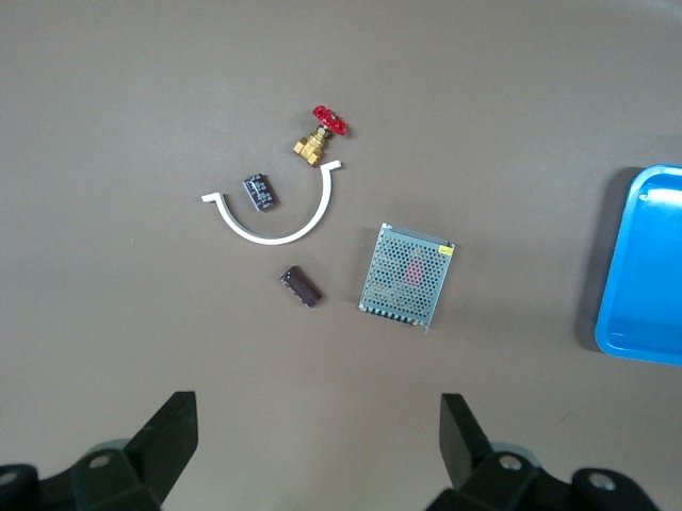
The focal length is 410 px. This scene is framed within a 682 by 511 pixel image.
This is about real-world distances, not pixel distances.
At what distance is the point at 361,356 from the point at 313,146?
0.312m

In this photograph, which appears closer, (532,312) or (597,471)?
(597,471)

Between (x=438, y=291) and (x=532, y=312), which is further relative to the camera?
(x=532, y=312)

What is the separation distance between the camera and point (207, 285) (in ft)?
2.027

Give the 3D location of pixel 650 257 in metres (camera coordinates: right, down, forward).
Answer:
(0.428, -0.004, 0.572)

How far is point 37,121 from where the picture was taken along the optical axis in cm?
59.2

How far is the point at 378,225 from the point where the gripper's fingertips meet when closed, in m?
0.443

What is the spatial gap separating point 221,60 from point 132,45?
0.126 metres

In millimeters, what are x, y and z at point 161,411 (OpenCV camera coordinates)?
(-59, 49, 133)

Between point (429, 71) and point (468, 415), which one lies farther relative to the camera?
point (429, 71)

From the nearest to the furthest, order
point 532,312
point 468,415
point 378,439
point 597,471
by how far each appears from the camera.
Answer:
1. point 597,471
2. point 468,415
3. point 532,312
4. point 378,439

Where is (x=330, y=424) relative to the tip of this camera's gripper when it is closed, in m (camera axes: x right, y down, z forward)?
(-0.011, 0.194, 0.479)

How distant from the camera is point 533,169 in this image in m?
0.565

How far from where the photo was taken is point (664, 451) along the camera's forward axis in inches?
24.41

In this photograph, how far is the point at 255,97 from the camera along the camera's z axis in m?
0.570

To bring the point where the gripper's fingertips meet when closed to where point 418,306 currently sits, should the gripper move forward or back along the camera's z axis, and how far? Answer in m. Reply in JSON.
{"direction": "forward", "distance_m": 0.402}

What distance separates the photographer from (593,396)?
2.010 ft

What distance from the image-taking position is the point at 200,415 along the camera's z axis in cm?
65.3

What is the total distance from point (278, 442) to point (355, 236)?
0.349 metres

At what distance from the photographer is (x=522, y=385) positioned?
616 millimetres

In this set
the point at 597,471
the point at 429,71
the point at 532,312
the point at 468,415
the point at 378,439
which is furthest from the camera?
the point at 378,439

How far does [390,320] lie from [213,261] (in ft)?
0.906

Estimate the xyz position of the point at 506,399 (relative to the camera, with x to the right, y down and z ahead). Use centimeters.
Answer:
(24.5, 21.1, 62.1)

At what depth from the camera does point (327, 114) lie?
0.534 m

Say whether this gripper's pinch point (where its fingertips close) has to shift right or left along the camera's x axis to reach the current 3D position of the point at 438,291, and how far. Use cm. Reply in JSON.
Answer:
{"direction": "right", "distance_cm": 13.8}

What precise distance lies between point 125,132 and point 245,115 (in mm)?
178

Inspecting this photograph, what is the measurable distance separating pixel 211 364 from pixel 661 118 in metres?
0.725
